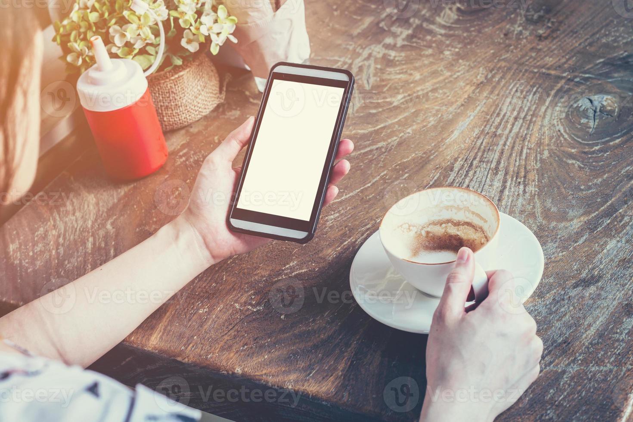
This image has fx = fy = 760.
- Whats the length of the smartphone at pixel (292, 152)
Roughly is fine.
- Approximately 15 centimeters.
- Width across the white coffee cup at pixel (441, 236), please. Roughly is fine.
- Approximately 9 centimeters.
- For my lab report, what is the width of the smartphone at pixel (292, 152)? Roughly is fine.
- Approximately 7 centimeters.
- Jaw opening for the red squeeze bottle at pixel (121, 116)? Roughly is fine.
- Approximately 6 centimeters.
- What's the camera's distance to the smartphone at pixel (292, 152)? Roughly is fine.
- Approximately 63 centimeters.
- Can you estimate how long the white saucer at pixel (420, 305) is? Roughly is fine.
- Approximately 14 centimeters.
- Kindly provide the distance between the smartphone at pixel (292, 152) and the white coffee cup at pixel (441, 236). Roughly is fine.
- Approximately 14 centimeters.
